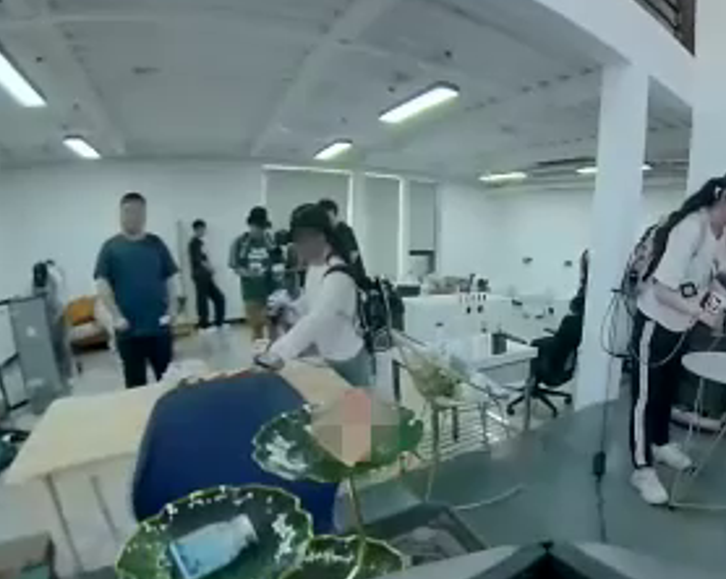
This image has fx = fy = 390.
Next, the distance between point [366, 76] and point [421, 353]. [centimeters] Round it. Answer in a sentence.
The estimated distance from point [421, 353] to point [366, 76] is 310 cm.

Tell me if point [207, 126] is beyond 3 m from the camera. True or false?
true

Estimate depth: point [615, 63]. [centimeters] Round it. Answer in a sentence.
Point [615, 63] sits 210 cm from the camera.

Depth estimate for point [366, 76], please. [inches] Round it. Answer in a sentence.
In camera coordinates, point [366, 76] has a depth of 146 in.

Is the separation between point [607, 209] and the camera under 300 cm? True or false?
true

